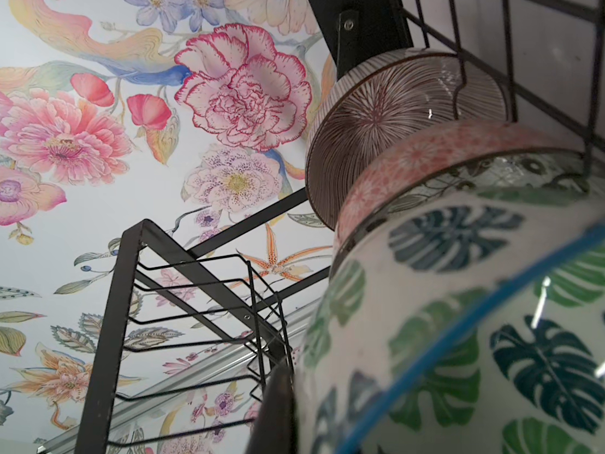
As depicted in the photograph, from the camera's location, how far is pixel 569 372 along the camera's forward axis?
0.12m

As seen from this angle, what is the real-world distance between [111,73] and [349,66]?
0.775ft

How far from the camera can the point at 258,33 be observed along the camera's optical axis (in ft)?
1.08

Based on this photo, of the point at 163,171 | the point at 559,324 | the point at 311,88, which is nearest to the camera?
the point at 559,324

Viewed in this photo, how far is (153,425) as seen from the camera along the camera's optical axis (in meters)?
0.79

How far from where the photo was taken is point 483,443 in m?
0.13

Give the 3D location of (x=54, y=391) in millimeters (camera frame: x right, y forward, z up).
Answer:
(-455, 704, -276)

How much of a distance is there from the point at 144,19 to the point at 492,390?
0.34m

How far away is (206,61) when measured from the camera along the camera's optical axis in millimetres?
339

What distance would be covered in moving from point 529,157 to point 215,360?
2.446 ft

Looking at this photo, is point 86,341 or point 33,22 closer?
point 33,22

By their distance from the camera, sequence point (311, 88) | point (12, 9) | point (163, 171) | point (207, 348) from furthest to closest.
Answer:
point (207, 348) → point (163, 171) → point (311, 88) → point (12, 9)

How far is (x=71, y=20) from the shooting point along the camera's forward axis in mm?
285

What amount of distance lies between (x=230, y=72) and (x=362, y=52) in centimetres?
18.2

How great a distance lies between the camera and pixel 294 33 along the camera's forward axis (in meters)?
0.34

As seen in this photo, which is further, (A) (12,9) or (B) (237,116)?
(B) (237,116)

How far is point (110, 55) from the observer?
12.34 inches

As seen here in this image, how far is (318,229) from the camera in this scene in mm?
578

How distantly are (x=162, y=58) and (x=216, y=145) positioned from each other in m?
0.11

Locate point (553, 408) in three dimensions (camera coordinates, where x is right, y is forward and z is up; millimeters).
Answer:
(81, 127, -53)

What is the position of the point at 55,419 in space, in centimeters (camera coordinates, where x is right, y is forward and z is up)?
(-49.8, 78.3, -35.6)

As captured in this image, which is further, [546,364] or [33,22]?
[33,22]

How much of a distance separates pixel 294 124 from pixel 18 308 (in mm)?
455
